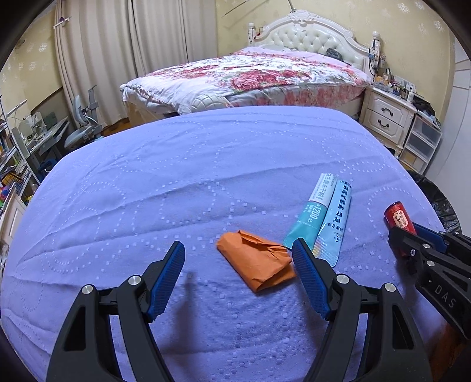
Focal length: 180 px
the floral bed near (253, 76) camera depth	53.8 centimeters
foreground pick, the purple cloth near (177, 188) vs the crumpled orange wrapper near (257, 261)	the crumpled orange wrapper
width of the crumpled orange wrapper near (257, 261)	3.4 centimeters
